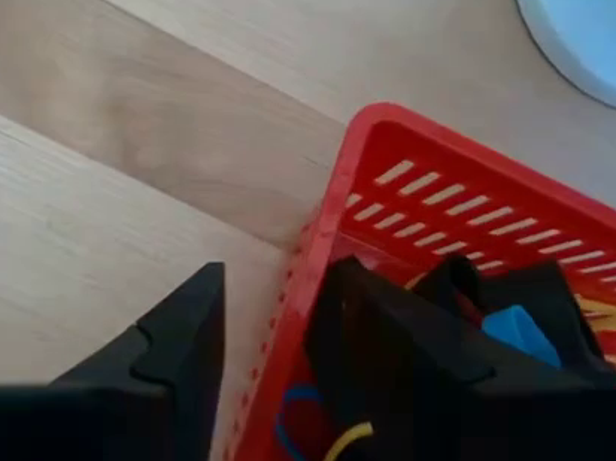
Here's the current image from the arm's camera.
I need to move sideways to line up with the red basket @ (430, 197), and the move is 3.7 centimetres to the right.
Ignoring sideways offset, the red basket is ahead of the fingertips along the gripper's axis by 2.0 centimetres.
